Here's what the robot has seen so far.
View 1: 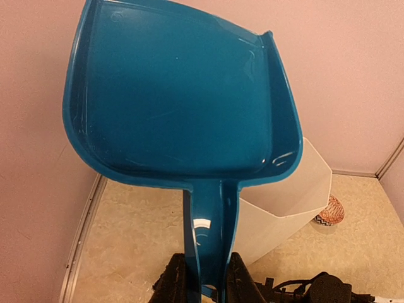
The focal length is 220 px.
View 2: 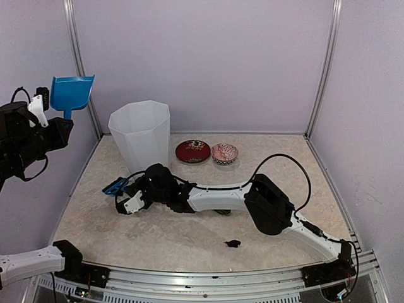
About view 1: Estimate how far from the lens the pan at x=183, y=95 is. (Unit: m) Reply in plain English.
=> About 0.107m from the camera.
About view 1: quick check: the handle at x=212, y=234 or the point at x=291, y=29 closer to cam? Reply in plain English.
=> The handle at x=212, y=234, it seems.
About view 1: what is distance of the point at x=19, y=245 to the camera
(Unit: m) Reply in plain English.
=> Depth: 0.251m.
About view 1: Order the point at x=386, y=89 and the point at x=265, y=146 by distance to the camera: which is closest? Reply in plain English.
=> The point at x=265, y=146 is nearer.
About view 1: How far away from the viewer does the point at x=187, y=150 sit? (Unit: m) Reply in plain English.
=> That's 0.104m.
